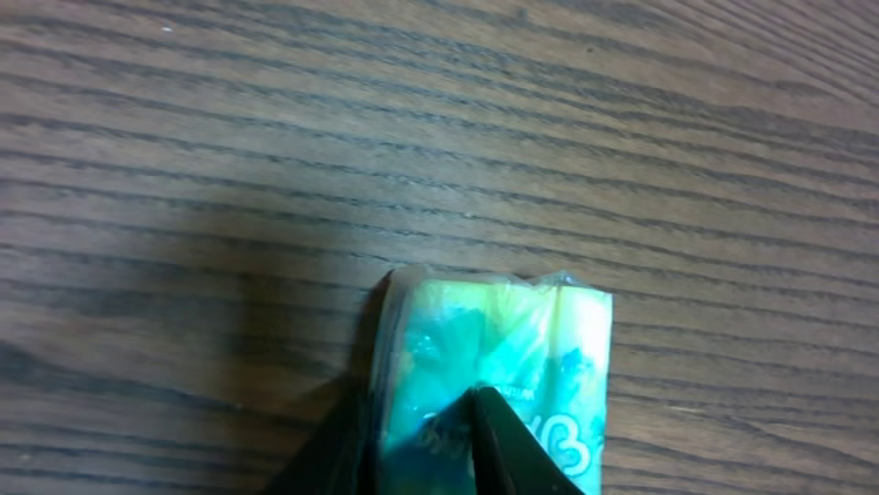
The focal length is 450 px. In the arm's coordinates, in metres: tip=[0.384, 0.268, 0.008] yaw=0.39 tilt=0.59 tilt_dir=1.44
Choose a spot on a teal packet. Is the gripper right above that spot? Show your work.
Teal packet: at (504, 332)
Spot straight below the gripper: (434, 409)
Gap right in the picture ≈ 0.011 m
Gap up in the picture ≈ 0.017 m
Picture right, in the arm's axes = (cos(yaw), sin(yaw)) = (cos(0.39), sin(0.39)) = (0.925, 0.380)
Picture up, in the arm's axes = (-sin(yaw), cos(yaw)) = (-0.380, 0.925)
Move = gap right × picture right + gap up × picture up = 0.011 × (0.925, 0.380) + 0.017 × (-0.380, 0.925) = (0.004, 0.020) m
Target = tip + move = (0.384, 0.268) + (0.004, 0.020) = (0.388, 0.288) m
Length of the move = √(0.004² + 0.020²) = 0.02040 m
Lined up (within 0.02 m)? 0.02040 ≥ 0.02, so no
